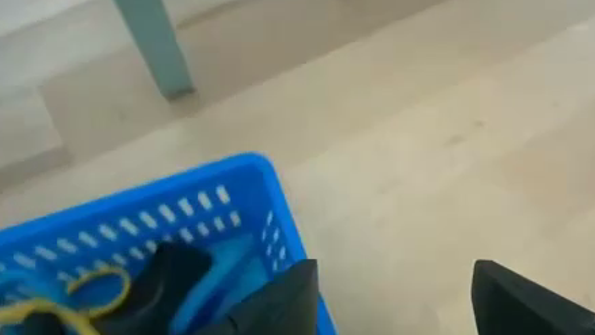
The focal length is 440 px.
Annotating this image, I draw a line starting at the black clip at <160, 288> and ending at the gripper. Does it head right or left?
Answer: right
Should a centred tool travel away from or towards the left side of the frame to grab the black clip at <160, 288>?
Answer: towards
